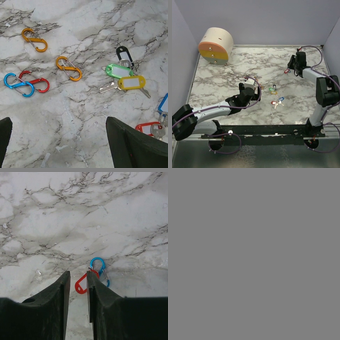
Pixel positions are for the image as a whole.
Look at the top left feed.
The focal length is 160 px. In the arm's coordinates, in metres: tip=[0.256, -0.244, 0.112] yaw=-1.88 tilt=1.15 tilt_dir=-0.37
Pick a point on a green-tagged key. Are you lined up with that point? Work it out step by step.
Green-tagged key: at (118, 70)
Spot straight below the gripper: (53, 130)
Gap right in the image ≈ 0.110 m
Gap up in the image ≈ 0.100 m
Image right, in the arm's axes = (cos(yaw), sin(yaw)) = (cos(-1.88), sin(-1.88)) = (-0.304, -0.953)
Image up, in the arm's axes = (-sin(yaw), cos(yaw)) = (0.953, -0.304)
Move = gap right · image right + gap up · image up = 0.110 · (-0.304, -0.953) + 0.100 · (0.953, -0.304) = (0.062, -0.135) m
New position = tip + move = (0.256, -0.244) + (0.062, -0.135) = (0.318, -0.379) m
Length of the move = √(0.062² + (-0.135)²) = 0.149 m
Lined up (within 0.02 m)? 0.149 ≥ 0.02, so no
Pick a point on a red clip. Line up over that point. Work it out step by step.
Red clip: at (35, 81)
Spot straight below the gripper: (53, 130)
Gap right in the image ≈ -0.029 m
Gap up in the image ≈ 0.074 m
Image right, in the arm's axes = (cos(yaw), sin(yaw)) = (cos(-1.88), sin(-1.88)) = (-0.304, -0.953)
Image up, in the arm's axes = (-sin(yaw), cos(yaw)) = (0.953, -0.304)
Move = gap right · image right + gap up · image up = -0.029 · (-0.304, -0.953) + 0.074 · (0.953, -0.304) = (0.079, 0.005) m
New position = tip + move = (0.256, -0.244) + (0.079, 0.005) = (0.335, -0.239) m
Length of the move = √(0.079² + 0.005²) = 0.079 m
Lined up before the move (within 0.02 m)? 0.079 ≥ 0.02, so no
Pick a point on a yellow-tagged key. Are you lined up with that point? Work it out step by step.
Yellow-tagged key: at (132, 82)
Spot straight below the gripper: (53, 130)
Gap right in the image ≈ 0.131 m
Gap up in the image ≈ 0.080 m
Image right, in the arm's axes = (cos(yaw), sin(yaw)) = (cos(-1.88), sin(-1.88)) = (-0.304, -0.953)
Image up, in the arm's axes = (-sin(yaw), cos(yaw)) = (0.953, -0.304)
Move = gap right · image right + gap up · image up = 0.131 · (-0.304, -0.953) + 0.080 · (0.953, -0.304) = (0.036, -0.149) m
New position = tip + move = (0.256, -0.244) + (0.036, -0.149) = (0.292, -0.393) m
Length of the move = √(0.036² + (-0.149)²) = 0.153 m
Lined up (within 0.02 m)? 0.153 ≥ 0.02, so no
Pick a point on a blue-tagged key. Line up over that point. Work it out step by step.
Blue-tagged key: at (167, 102)
Spot straight below the gripper: (53, 130)
Gap right in the image ≈ 0.197 m
Gap up in the image ≈ 0.048 m
Image right, in the arm's axes = (cos(yaw), sin(yaw)) = (cos(-1.88), sin(-1.88)) = (-0.304, -0.953)
Image up, in the arm's axes = (-sin(yaw), cos(yaw)) = (0.953, -0.304)
Move = gap right · image right + gap up · image up = 0.197 · (-0.304, -0.953) + 0.048 · (0.953, -0.304) = (-0.014, -0.202) m
New position = tip + move = (0.256, -0.244) + (-0.014, -0.202) = (0.242, -0.446) m
Length of the move = √((-0.014)² + (-0.202)²) = 0.202 m
Lined up before the move (within 0.02 m)? 0.202 ≥ 0.02, so no
